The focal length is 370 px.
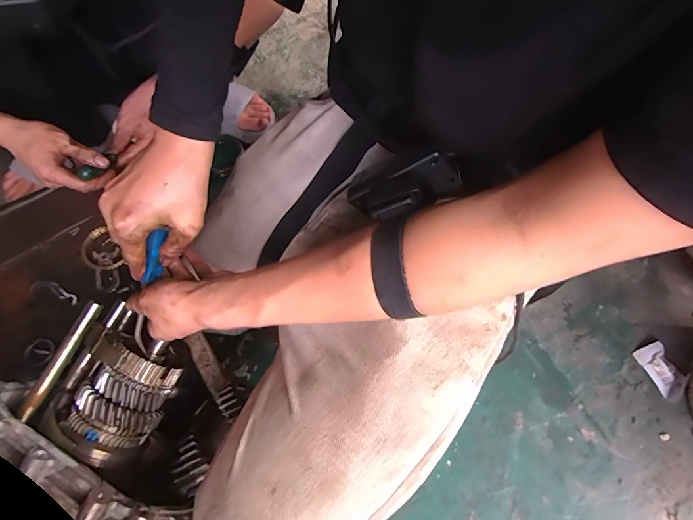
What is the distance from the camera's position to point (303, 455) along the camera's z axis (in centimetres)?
25.9

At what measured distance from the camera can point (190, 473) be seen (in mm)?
366

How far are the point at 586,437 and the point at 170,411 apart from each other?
0.574m

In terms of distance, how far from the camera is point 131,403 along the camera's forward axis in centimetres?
38.9

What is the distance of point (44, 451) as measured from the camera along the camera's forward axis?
1.090 feet

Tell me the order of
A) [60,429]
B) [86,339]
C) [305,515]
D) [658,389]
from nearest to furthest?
[305,515]
[60,429]
[86,339]
[658,389]

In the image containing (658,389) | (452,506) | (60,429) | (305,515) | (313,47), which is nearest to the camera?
(305,515)

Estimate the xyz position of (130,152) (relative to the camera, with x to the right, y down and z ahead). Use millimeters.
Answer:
(-314, -156, 523)

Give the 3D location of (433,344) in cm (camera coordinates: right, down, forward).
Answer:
(6.2, 6.0, 26.8)

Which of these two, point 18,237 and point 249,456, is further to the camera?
point 18,237

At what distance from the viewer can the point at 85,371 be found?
1.406 ft

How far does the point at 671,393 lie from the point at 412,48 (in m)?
0.640

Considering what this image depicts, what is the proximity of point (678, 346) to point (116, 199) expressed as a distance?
80.1cm

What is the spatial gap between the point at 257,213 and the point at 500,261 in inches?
10.93

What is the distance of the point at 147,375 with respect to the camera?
0.392 meters

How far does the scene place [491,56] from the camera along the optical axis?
0.569 feet

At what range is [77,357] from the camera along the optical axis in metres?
0.418

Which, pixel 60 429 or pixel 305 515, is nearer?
pixel 305 515

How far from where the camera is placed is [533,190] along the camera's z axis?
169 mm

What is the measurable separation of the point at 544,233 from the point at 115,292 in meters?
0.616

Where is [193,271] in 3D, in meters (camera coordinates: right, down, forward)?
(-0.160, 0.011, 0.381)

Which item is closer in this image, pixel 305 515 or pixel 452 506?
pixel 305 515

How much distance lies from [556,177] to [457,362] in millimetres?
157
